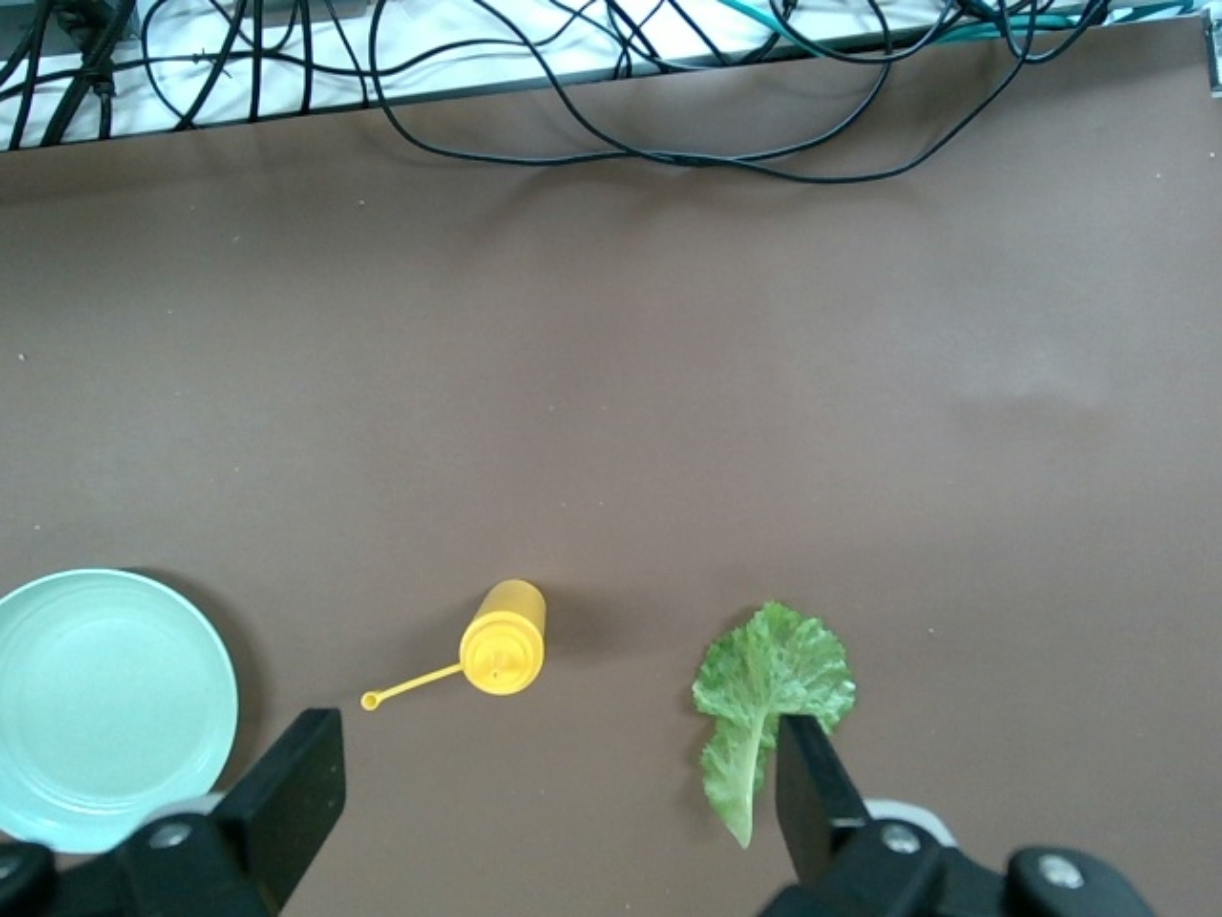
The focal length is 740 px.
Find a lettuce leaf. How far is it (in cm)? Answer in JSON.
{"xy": [778, 663], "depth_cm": 55.8}
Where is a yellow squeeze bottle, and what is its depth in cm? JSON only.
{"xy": [503, 640], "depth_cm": 41.2}
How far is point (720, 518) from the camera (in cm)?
57.3
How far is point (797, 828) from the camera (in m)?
0.13
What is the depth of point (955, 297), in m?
0.59
